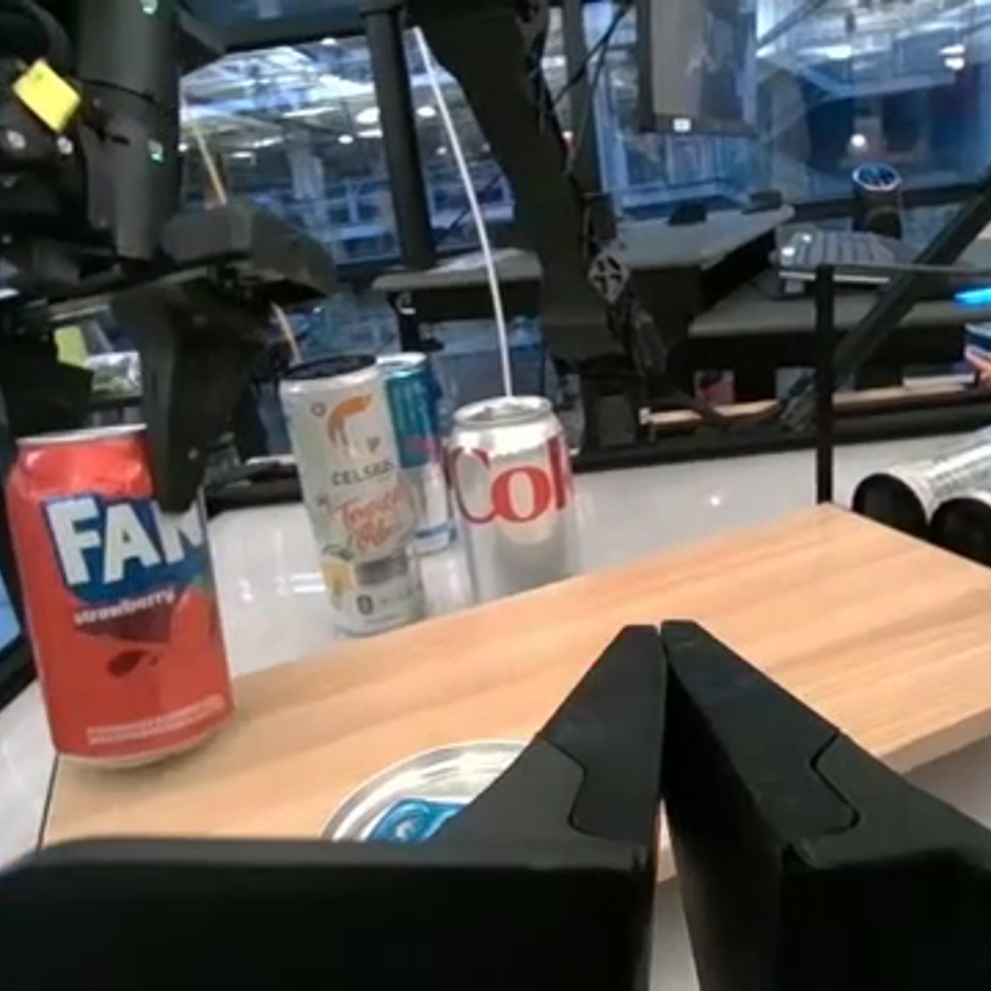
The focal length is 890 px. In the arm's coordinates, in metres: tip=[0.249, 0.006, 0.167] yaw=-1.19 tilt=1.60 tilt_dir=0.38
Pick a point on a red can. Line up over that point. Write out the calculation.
Red can: pixel (116, 584)
Going straight down, the gripper lands: below the picture
Gap right in the picture: about -0.177 m
Gap up in the picture: about 0.192 m
Picture right, in the arm's axes = (cos(yaw), sin(yaw)) = (cos(-1.19), sin(-1.19)) = (0.372, -0.928)
Picture up, in the arm's axes = (-sin(yaw), cos(yaw)) = (0.928, 0.372)
Move = gap right * picture right + gap up * picture up = -0.177 * (0.372, -0.928) + 0.192 * (0.928, 0.372) = (0.112, 0.236) m
New position = tip + move = (0.249, 0.006) + (0.112, 0.236) = (0.361, 0.242) m
Length of the move = sqrt(0.112^2 + 0.236^2) = 0.261 m
Lined up to begin with (within 0.02 m)? 0.261 >= 0.02, so no
